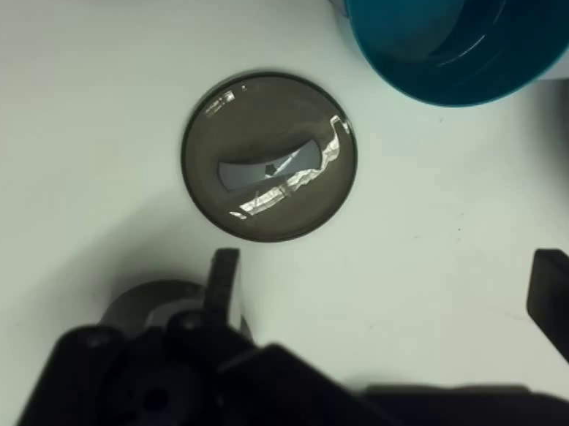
> Distance of the blue pot from the lens, in meters?
0.315
> is the lid over 0.2 m wide
Reply YES or NO.
NO
> The lid — depth, in meters?
0.344
